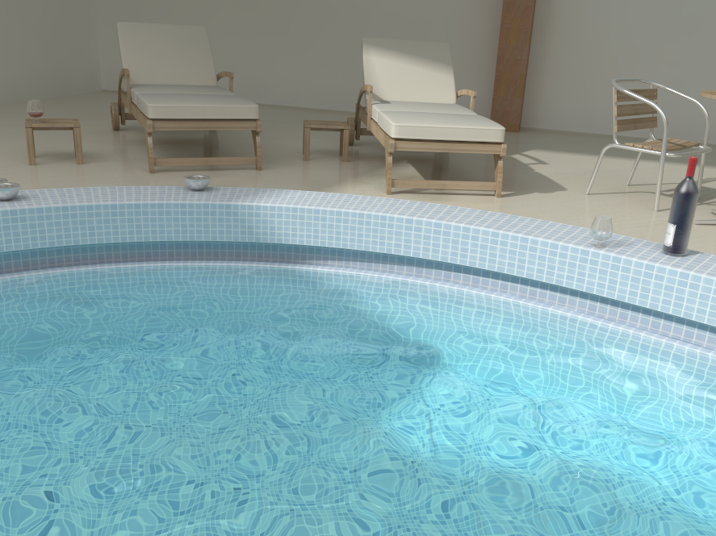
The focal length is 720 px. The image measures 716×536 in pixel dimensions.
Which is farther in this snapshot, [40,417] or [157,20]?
[157,20]

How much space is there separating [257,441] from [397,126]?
2.49 metres

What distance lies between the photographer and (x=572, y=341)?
304cm

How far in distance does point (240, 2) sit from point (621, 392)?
6.68 m

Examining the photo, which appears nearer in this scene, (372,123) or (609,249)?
(609,249)

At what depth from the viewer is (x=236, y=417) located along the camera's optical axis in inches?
92.1

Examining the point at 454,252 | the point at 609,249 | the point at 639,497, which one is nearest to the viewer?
the point at 639,497

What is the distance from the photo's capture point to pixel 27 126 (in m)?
4.51

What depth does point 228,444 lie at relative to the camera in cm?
219

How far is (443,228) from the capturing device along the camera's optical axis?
3.51m

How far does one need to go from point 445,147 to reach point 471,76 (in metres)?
3.53

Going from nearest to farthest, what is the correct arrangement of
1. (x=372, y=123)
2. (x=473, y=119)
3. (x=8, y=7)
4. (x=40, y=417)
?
1. (x=40, y=417)
2. (x=473, y=119)
3. (x=372, y=123)
4. (x=8, y=7)

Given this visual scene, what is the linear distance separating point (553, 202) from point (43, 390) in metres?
3.08

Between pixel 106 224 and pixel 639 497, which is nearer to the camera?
pixel 639 497

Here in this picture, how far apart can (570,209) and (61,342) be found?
2.88 metres

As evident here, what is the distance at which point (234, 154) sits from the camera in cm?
532

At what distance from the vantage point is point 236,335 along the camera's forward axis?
294 centimetres

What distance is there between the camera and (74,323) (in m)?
2.98

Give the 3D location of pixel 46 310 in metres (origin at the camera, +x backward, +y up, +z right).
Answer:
(-3.09, -0.18, -1.33)

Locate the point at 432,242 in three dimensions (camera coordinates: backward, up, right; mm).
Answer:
(-3556, 128, 370)

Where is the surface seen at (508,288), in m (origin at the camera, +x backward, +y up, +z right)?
(-3.56, -0.11, 0.76)

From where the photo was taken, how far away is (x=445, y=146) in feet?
14.1

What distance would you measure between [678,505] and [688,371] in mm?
949
